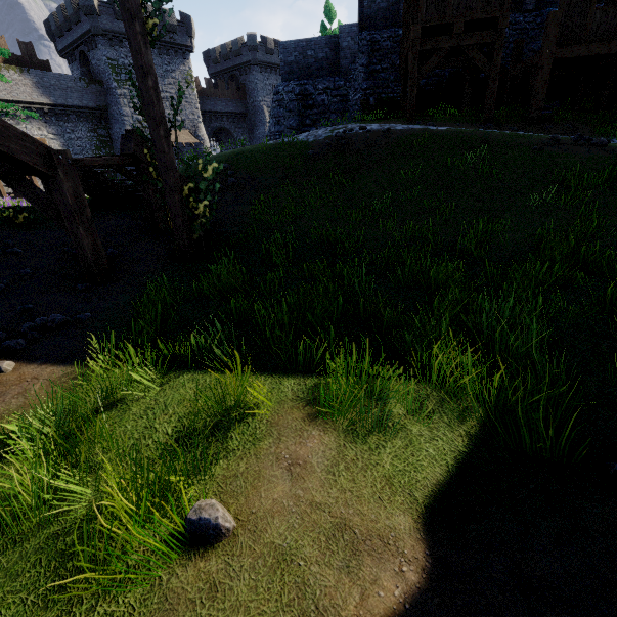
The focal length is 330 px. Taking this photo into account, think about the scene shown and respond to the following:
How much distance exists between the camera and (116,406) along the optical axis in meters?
3.47

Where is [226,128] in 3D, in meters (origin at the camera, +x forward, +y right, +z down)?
(47.39, -11.77, -25.99)

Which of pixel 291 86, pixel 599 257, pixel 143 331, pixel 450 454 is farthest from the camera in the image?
pixel 291 86

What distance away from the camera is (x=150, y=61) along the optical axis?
259 inches

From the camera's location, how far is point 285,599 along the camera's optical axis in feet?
6.09

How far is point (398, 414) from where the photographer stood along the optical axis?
306 cm

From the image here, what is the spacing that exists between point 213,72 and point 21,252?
2158 inches

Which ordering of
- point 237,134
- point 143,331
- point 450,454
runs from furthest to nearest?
1. point 237,134
2. point 143,331
3. point 450,454

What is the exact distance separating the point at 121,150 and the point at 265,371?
7.54 meters

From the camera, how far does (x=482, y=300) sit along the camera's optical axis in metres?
4.75

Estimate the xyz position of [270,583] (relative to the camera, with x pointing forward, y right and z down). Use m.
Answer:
(1.93, -0.22, 1.61)

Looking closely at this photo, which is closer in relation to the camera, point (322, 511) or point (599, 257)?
point (322, 511)

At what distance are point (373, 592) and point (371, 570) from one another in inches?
4.3

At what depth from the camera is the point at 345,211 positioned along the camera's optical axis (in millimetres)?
9267

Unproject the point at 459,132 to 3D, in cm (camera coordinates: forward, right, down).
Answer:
(1028, 481, -558)

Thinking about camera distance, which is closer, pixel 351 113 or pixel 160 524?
pixel 160 524

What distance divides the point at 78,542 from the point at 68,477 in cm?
53

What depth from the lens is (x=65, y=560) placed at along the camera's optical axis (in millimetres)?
2137

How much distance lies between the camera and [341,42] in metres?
17.1

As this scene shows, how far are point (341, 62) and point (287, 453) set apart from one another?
20734 millimetres

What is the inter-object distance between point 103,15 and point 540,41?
123 ft

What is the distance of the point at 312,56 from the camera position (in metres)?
17.8
